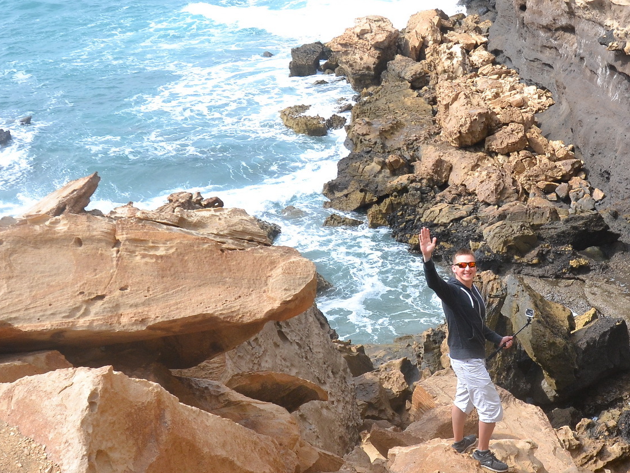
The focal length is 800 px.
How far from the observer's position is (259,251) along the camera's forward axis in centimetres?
648

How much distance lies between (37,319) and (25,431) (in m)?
1.38

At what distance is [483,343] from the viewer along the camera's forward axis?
6368 mm

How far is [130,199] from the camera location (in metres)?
21.5

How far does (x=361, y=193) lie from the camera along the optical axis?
763 inches

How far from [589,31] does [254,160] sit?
31.6ft

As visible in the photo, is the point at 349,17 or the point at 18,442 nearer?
the point at 18,442

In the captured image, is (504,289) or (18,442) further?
(504,289)

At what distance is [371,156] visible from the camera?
67.1ft

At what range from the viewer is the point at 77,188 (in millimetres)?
8384

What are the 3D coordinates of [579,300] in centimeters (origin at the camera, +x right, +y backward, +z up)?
(495, -1452, -120)

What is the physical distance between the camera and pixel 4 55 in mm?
34900

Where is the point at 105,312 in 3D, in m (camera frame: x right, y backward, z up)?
(-1.53, -6.33, -0.58)

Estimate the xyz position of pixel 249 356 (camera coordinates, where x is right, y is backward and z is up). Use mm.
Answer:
(-637, -8243, -1207)

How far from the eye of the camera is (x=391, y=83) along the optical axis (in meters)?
24.4

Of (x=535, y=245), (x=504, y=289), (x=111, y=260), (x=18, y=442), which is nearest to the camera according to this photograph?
(x=18, y=442)

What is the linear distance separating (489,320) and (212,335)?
21.4 ft

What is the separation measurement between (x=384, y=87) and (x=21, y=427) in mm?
20333

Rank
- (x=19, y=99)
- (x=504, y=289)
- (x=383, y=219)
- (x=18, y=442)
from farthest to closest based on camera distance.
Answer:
(x=19, y=99) → (x=383, y=219) → (x=504, y=289) → (x=18, y=442)

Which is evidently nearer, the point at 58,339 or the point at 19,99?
the point at 58,339

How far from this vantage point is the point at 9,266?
645cm

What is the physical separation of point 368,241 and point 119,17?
1046 inches

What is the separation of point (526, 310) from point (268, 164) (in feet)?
38.4
